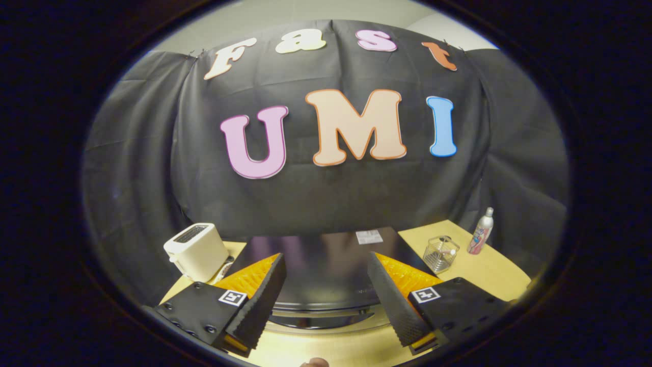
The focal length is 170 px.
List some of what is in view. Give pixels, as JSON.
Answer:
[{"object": "small white label", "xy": [368, 236]}, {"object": "chrome handle bar", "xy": [326, 318]}]

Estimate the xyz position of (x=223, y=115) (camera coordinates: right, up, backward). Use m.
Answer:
(-0.437, 0.348, -0.515)

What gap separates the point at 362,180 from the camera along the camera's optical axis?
0.58m

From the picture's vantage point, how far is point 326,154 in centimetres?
54.3

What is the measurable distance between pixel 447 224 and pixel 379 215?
0.34 metres

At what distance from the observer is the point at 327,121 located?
1.653ft

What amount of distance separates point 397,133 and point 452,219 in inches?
22.69

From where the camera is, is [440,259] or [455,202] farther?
[455,202]

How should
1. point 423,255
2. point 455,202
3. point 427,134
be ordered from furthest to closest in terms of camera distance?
1. point 455,202
2. point 427,134
3. point 423,255

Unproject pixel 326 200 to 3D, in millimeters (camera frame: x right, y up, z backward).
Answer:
(-14, -43, -603)

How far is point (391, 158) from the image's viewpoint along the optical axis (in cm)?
55.5

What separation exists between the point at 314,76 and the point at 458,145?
0.67 metres

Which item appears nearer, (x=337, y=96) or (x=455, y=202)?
(x=337, y=96)

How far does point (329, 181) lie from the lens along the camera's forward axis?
579 mm

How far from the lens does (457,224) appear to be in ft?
2.27

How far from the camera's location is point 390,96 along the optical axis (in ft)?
1.59

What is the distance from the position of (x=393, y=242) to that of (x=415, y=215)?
1.402ft

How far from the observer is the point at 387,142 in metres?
0.54
